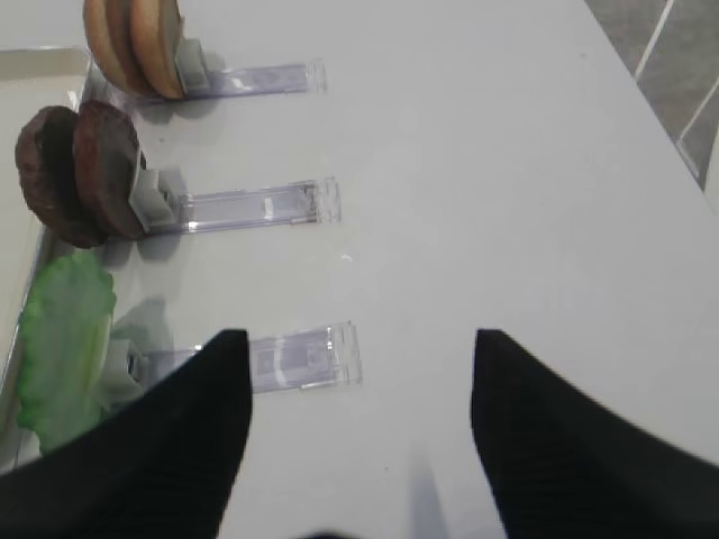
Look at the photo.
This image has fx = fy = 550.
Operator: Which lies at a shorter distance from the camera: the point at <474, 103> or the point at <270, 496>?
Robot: The closer one is the point at <270, 496>.
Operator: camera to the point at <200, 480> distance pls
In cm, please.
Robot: The point at <200, 480> sits about 8.8 cm away.
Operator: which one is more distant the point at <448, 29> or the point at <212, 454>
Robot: The point at <448, 29> is more distant.
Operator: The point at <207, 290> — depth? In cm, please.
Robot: Looks like 36.9 cm.
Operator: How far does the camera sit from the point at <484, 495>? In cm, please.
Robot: That's 29.6 cm.
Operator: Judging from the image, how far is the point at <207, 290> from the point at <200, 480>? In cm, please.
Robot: Around 29.3 cm, point to point.
